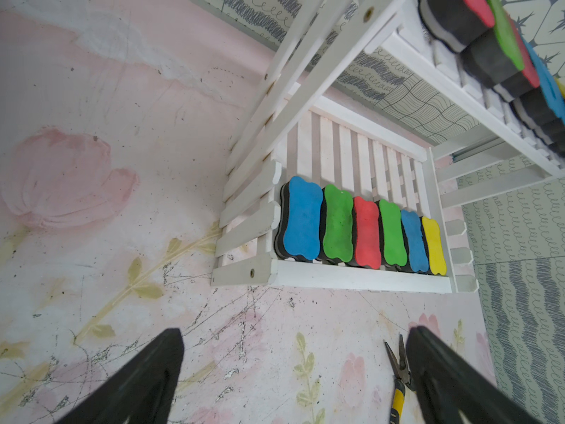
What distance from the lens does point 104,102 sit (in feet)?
1.00

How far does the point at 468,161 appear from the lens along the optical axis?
315 mm

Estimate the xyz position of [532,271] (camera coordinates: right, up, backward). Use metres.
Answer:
(0.641, -0.143, -0.575)

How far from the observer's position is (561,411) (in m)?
0.50

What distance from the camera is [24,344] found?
0.743 ft

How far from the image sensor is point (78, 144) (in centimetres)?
28.1

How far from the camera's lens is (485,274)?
2.186 feet

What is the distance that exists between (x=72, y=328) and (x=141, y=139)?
0.678 feet

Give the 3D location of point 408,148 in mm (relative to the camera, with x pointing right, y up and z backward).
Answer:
(193, 91, -351)

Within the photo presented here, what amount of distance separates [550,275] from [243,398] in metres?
0.75

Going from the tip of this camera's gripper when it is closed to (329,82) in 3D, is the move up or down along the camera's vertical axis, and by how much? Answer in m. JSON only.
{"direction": "up", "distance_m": 0.122}

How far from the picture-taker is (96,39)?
1.044 feet

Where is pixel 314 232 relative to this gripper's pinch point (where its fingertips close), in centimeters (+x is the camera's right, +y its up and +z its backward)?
(2.5, 3.1, -12.1)

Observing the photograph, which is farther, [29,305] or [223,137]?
[223,137]

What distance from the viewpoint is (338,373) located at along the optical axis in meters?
0.36

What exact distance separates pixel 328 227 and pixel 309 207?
0.082 ft

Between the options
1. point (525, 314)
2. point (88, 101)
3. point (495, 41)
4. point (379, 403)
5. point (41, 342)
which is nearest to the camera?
point (495, 41)

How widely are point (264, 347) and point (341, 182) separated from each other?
225 mm

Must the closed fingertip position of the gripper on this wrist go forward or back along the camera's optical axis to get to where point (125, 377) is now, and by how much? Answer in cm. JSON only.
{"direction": "back", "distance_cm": 2.4}

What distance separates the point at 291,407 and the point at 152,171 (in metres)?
0.34

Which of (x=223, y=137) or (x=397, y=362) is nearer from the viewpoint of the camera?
(x=223, y=137)

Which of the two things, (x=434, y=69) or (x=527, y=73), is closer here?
(x=434, y=69)

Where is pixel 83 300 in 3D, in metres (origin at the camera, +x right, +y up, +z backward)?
(-0.198, -0.082, -0.252)

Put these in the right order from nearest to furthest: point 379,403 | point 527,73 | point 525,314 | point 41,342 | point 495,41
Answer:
point 495,41
point 527,73
point 41,342
point 379,403
point 525,314

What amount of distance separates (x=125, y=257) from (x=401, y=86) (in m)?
0.64

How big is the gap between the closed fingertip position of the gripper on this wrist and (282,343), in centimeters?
26.5

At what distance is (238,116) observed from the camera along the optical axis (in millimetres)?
392
